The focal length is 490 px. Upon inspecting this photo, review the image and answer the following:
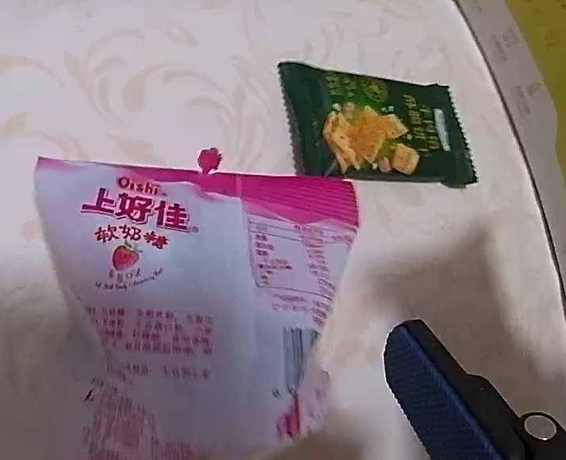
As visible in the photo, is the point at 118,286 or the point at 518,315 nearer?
the point at 118,286

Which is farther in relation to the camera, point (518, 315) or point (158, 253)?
point (518, 315)

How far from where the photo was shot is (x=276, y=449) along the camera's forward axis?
166 mm

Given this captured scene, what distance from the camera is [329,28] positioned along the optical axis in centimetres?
22.6

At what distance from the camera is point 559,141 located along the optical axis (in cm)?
24.2

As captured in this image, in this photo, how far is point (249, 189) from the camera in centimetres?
18.2

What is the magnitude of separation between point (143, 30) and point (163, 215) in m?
0.079

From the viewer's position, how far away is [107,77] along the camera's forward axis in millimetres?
170

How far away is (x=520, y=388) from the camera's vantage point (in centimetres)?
22.8

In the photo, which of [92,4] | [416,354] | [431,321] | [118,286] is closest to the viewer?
[416,354]

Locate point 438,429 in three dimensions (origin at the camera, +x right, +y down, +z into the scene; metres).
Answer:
(0.032, 0.040, 0.089)

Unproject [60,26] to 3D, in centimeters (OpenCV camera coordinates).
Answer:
(-8.5, -8.0, 16.6)

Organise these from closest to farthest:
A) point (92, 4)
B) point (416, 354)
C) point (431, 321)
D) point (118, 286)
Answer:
1. point (416, 354)
2. point (118, 286)
3. point (92, 4)
4. point (431, 321)

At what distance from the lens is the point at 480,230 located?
23.7 centimetres

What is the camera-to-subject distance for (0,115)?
148 mm

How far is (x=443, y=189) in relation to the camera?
0.231 metres

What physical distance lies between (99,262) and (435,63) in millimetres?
205

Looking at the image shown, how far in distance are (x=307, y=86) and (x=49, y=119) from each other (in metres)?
0.107

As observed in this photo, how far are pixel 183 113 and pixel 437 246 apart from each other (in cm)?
12.8

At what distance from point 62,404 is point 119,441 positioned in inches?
0.87

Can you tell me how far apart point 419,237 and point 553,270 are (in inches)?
4.47

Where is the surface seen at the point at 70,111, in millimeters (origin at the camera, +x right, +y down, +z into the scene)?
(-75, -43, 161)

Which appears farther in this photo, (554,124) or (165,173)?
(554,124)
